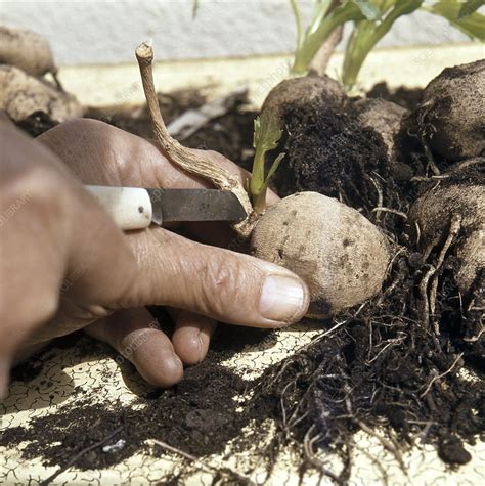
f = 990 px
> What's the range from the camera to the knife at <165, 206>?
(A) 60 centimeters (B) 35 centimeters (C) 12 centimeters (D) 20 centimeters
(B)
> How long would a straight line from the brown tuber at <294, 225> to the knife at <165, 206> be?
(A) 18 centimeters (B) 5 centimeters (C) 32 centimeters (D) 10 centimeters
(B)
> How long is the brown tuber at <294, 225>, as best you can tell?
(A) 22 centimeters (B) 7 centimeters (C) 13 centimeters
(C)
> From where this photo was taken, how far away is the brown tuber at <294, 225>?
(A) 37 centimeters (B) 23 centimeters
(A)
